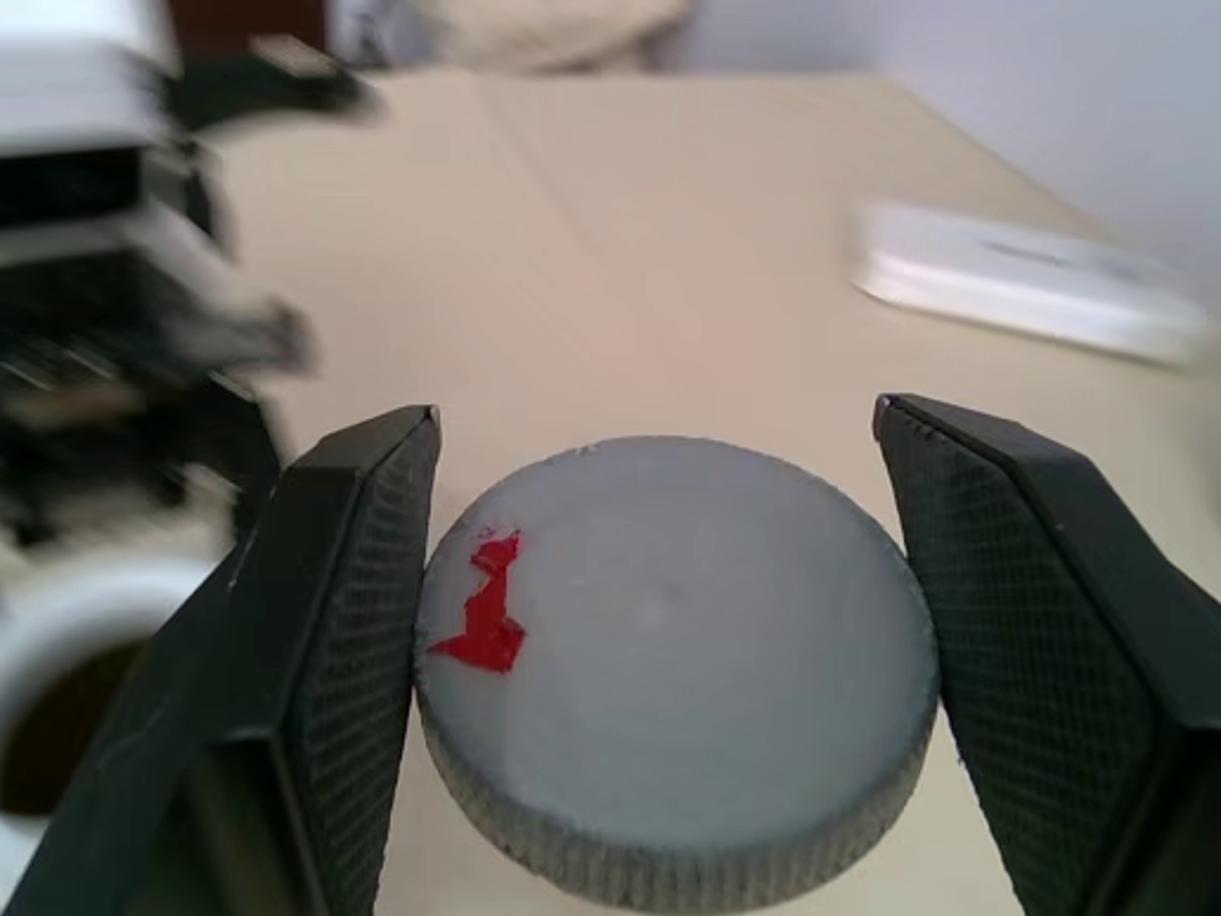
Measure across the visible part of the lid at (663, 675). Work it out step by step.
Actual size ~ 4.5 cm
Endpoints: (415, 675), (938, 675)
Size in the image = 938 - 415 = 523 px
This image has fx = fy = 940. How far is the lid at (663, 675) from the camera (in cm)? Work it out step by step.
Depth = focal length * actual size / size in the image = 940 * 4.5 / 523 = 8.1 cm
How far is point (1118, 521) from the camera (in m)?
0.068
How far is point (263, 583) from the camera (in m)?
0.065
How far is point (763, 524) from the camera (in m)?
0.091
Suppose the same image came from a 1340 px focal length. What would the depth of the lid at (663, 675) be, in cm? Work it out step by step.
Depth = focal length * actual size / size in the image = 1340 * 4.5 / 523 = 11.5 cm
